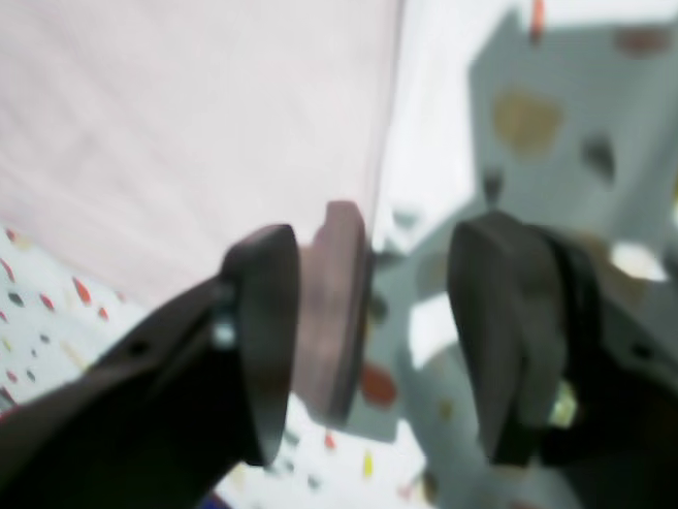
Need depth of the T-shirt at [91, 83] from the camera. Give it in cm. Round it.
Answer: The T-shirt at [91, 83] sits about 17cm away.
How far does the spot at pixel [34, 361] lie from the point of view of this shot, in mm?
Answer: It's roughly 288mm from the lens.
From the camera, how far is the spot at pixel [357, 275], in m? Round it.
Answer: Approximately 0.14m.
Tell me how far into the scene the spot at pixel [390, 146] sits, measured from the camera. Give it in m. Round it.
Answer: Depth: 0.12m.
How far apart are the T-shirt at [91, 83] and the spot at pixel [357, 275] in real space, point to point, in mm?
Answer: Somewhere around 97mm.
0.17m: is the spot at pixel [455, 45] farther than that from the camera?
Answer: no
